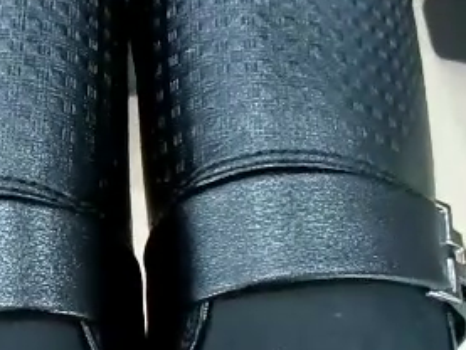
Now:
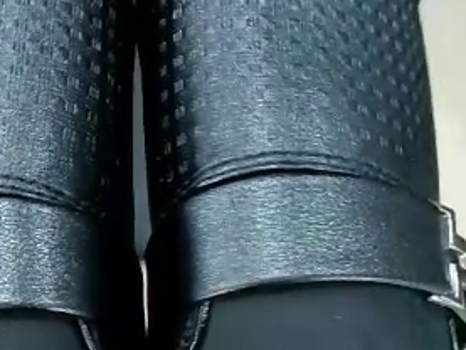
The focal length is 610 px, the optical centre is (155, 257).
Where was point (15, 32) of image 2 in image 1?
moved
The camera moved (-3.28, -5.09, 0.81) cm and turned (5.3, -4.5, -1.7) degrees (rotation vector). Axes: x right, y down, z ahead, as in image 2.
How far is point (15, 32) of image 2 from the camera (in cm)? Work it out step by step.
In image 1: it moved, so can't triangulate
Estimated depth ≈ 11.7 cm
